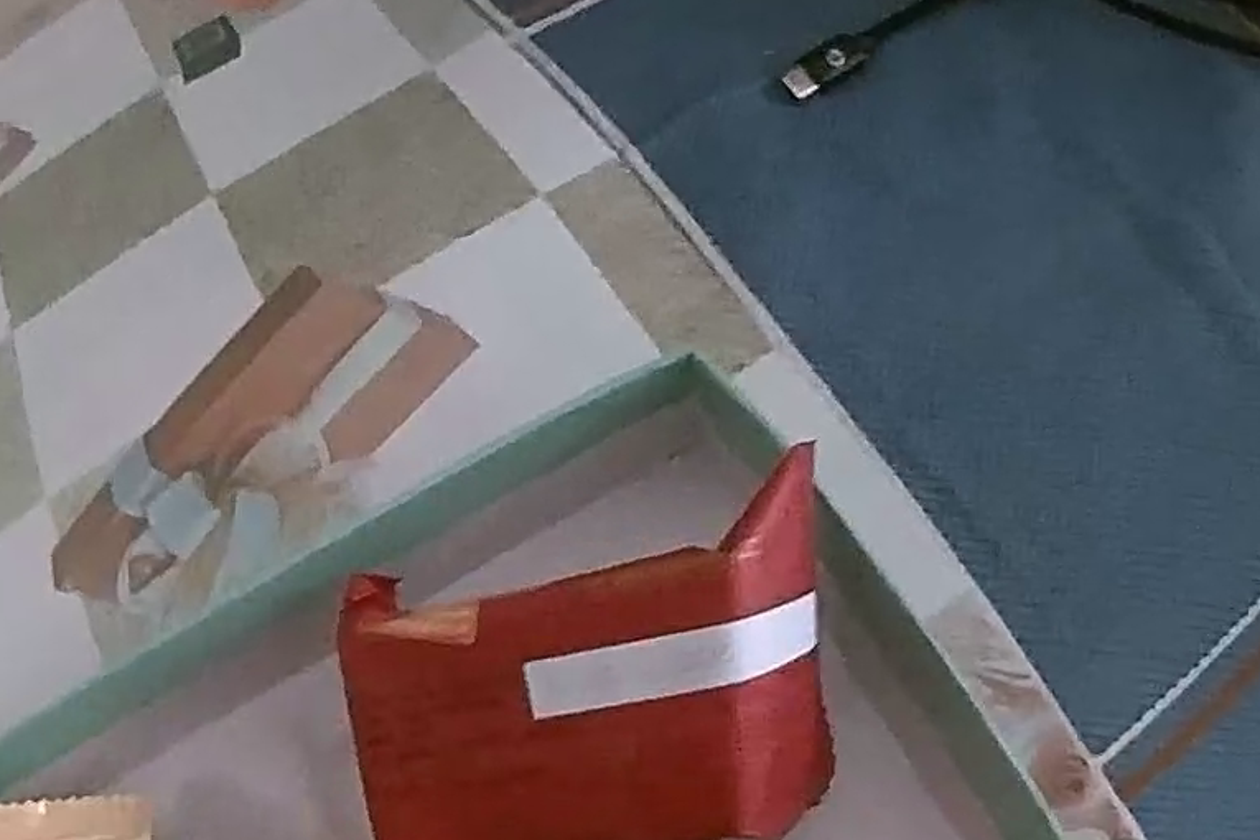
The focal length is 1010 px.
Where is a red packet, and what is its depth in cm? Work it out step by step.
Location: (648, 702)
Edges: (351, 726), (815, 638)
Span in pixels = √((815 - 351)² + (726 - 638)²) = 472 px
Physical span ≈ 6.8 cm
Distance = focal length · physical span / span in pixels = 1010 · 6.8 / 472 = 14.6 cm
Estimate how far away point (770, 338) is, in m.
0.192
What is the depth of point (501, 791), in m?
0.140
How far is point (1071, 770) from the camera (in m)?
0.151
